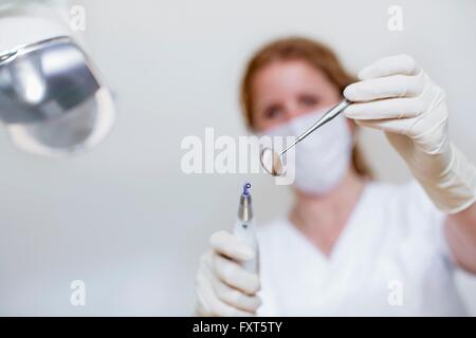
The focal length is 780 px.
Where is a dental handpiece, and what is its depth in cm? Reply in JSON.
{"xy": [246, 228], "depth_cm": 94.1}
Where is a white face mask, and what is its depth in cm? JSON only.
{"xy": [318, 151], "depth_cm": 105.2}
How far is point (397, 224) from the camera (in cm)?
108.0
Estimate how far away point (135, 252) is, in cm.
109.4
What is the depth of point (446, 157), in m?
0.918
